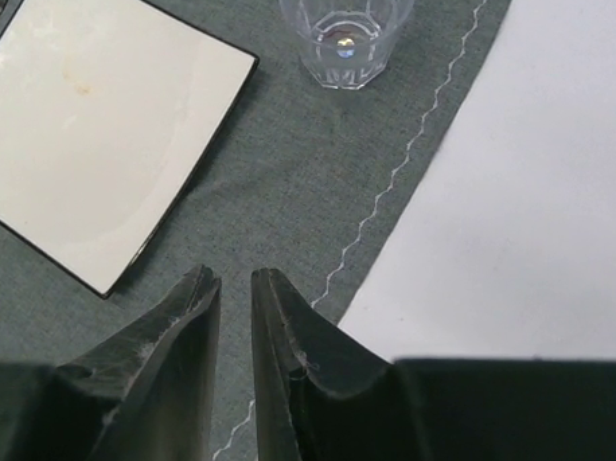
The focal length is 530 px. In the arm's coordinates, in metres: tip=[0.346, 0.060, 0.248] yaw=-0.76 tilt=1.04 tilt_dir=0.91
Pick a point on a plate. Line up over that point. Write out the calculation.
Plate: pixel (86, 106)
Where the gripper would land: (295, 289)
Offset right in the picture ≈ -0.165 m
Offset up in the picture ≈ 0.146 m
Picture right, in the arm's axes = (cos(yaw), sin(yaw)) = (cos(-0.76), sin(-0.76)) = (0.725, -0.689)
Picture up, in the arm's axes = (-sin(yaw), cos(yaw)) = (0.689, 0.725)
Move = offset right · picture right + offset up · picture up = -0.165 · (0.725, -0.689) + 0.146 · (0.689, 0.725) = (-0.019, 0.220) m
Goal = tip + move = (0.346, 0.060) + (-0.019, 0.220) = (0.327, 0.280) m
Length of the move = √((-0.019)² + 0.220²) = 0.221 m
Already lined up (within 0.02 m)? 0.221 ≥ 0.02, so no
